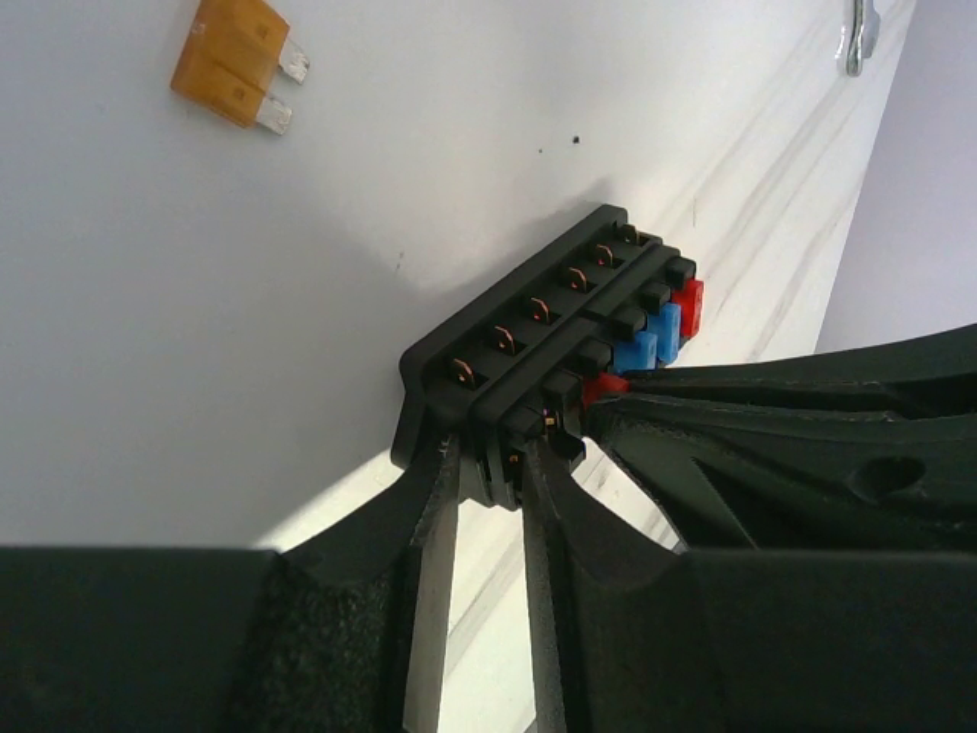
> From the fingertips, how far forward (along the gripper axis) is the loose orange blade fuse at pixel (234, 64)?
approx. 1.2 cm
> Should the hand be moved left or right to match up with the loose orange blade fuse at pixel (234, 64)?
left
